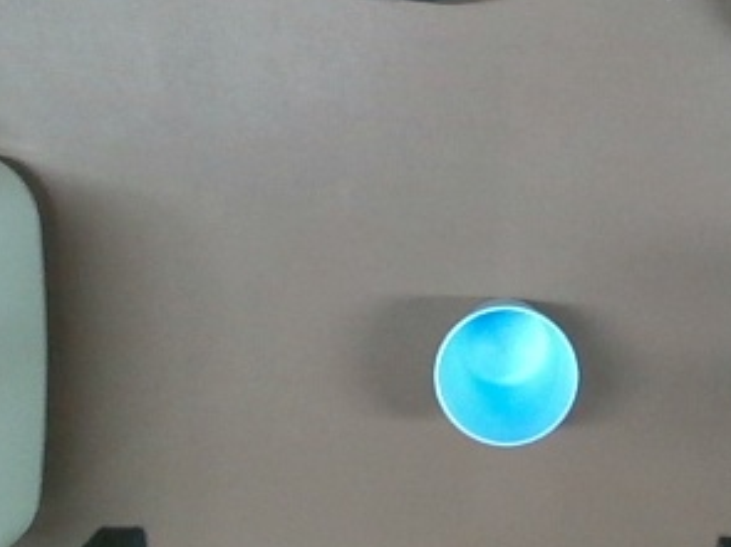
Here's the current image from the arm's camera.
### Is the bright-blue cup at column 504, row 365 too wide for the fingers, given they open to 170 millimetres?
No

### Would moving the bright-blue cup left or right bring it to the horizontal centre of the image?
left

